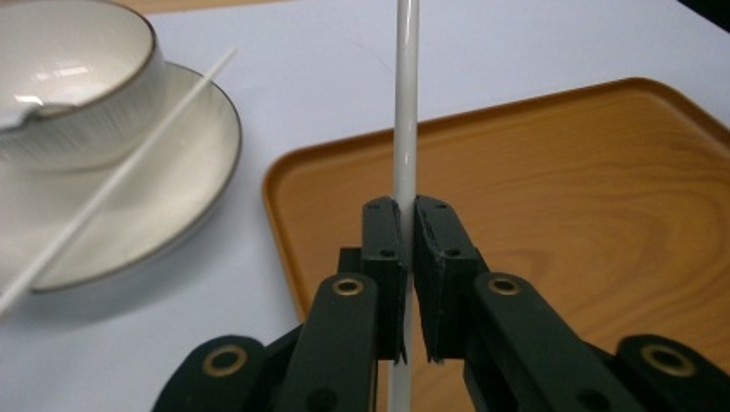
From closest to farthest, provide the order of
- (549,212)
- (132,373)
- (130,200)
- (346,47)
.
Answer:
(132,373)
(130,200)
(549,212)
(346,47)

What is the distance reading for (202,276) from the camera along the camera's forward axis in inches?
8.21

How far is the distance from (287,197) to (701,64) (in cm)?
45.5

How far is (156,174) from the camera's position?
0.239 meters

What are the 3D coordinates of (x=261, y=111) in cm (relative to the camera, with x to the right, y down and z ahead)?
(-8.0, -7.4, 29.1)

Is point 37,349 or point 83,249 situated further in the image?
point 83,249

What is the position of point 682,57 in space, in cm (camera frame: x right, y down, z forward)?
(33.9, -15.9, 39.7)

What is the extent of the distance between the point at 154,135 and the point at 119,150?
23mm

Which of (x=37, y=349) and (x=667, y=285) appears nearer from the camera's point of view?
(x=37, y=349)

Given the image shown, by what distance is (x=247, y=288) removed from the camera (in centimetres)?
20.7

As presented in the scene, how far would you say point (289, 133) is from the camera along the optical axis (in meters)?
0.280

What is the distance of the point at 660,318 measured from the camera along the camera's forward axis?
0.707 ft

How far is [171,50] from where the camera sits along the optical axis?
1.070 ft

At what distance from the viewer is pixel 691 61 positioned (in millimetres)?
395

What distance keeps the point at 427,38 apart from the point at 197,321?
326 millimetres

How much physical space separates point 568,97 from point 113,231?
358 mm

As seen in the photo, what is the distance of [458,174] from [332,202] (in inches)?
3.66

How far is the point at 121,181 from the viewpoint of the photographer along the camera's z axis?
0.232 m

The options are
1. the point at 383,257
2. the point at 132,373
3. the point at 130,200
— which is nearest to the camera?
the point at 383,257

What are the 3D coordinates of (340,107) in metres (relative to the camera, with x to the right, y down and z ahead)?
(-0.019, -0.079, 0.301)

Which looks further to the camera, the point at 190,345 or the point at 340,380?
the point at 190,345

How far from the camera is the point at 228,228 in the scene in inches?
8.98

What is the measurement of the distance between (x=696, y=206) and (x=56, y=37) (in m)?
0.446
